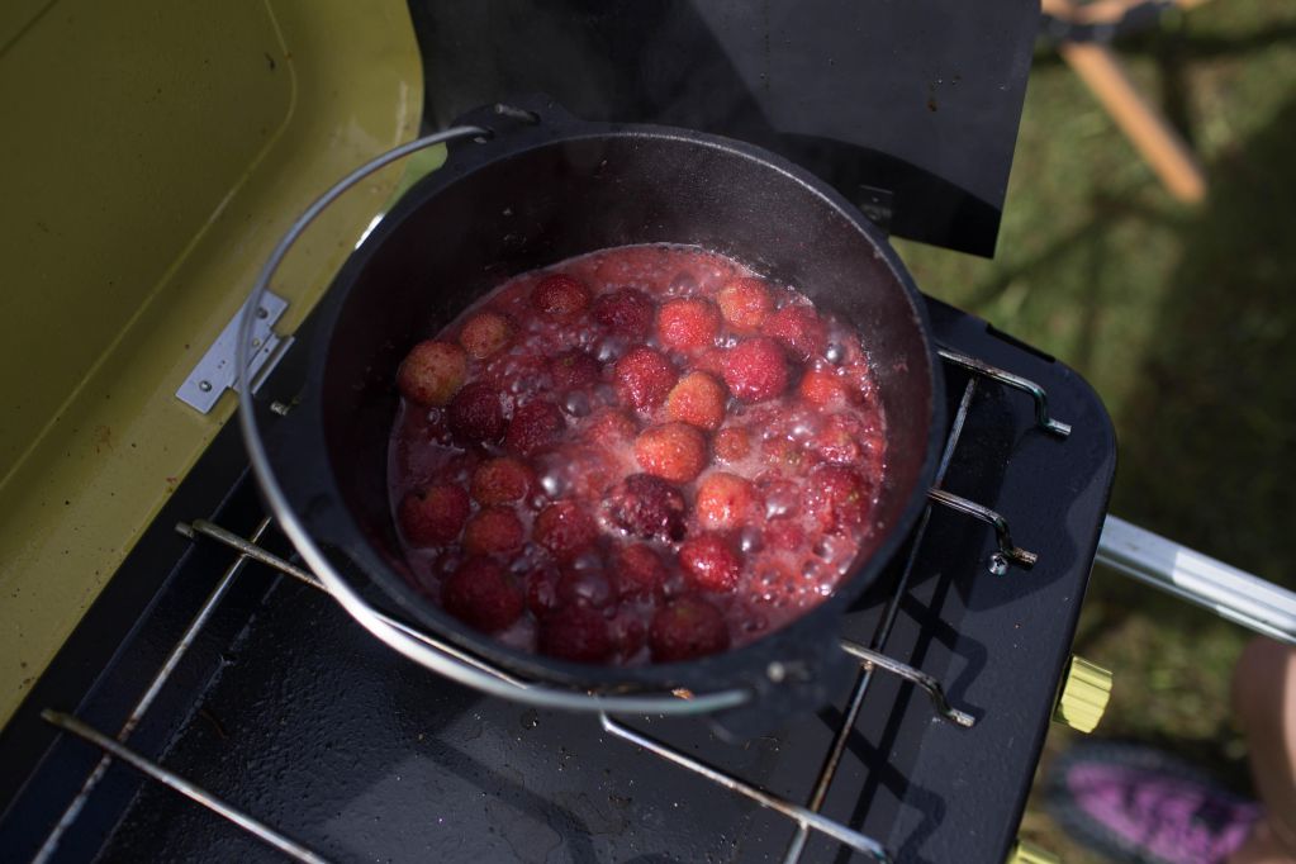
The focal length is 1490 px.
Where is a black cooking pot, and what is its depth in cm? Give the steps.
Location: (549, 226)
Opposite edges: (326, 319), (938, 392)
Apparent size = sqrt((938 - 326)^2 + (392 - 319)^2) = 616 px
Real size ≈ 24.6 cm
Distance from the camera = focal length * real size / apparent size = 1490 * 24.6 / 616 = 59.5 cm
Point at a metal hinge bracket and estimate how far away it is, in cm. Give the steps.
Location: (223, 356)
Opposite edges: (186, 404), (286, 307)
Apparent size = sqrt((286 - 186)^2 + (404 - 307)^2) = 139 px
Real size ≈ 5.9 cm
Distance from the camera = focal length * real size / apparent size = 1490 * 5.9 / 139 = 63.2 cm
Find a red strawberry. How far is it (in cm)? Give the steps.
Location: (646, 508)
Opposite edges: (609, 494), (683, 521)
Apparent size = sqrt((683 - 609)^2 + (521 - 494)^2) = 79 px
Real size ≈ 3.1 cm
Distance from the camera = focal length * real size / apparent size = 1490 * 3.1 / 79 = 58.5 cm
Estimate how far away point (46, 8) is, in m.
0.540
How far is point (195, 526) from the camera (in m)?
0.592
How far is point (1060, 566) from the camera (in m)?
0.588
